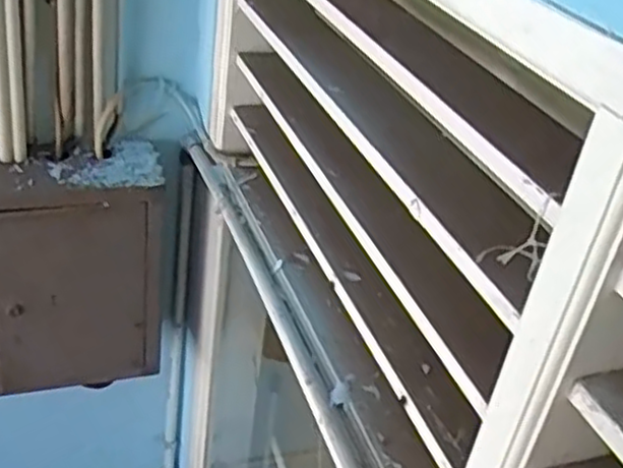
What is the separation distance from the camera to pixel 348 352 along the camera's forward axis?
2.767ft

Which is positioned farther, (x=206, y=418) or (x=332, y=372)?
(x=206, y=418)

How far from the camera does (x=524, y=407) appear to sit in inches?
19.21

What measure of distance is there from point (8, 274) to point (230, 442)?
0.761 m

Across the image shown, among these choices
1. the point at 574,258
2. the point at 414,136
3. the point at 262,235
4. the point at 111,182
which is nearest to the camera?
the point at 574,258

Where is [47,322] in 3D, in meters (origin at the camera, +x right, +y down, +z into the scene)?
(-0.426, 0.142, 1.200)

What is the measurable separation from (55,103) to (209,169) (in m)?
0.259

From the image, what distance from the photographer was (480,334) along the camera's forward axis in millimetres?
662

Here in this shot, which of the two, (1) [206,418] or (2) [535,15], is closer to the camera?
(2) [535,15]

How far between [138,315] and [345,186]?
0.577 m

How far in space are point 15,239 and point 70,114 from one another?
215 mm

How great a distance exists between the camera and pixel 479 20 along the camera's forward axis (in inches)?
19.22

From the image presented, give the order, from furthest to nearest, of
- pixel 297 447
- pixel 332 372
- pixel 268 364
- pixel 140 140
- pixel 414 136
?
pixel 297 447 → pixel 268 364 → pixel 140 140 → pixel 332 372 → pixel 414 136

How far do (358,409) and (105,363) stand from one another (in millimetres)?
662

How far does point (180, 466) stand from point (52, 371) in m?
0.552

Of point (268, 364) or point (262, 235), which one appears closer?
point (262, 235)

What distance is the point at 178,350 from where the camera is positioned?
1524 mm

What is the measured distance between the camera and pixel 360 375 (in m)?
0.804

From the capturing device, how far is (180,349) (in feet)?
4.995

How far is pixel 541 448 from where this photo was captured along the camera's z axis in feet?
1.648

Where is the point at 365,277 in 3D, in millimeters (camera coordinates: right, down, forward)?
(58, 47, 817)

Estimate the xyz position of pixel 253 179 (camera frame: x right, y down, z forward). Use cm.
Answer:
(-8.7, -8.1, 112.8)

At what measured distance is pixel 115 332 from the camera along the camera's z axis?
1258mm
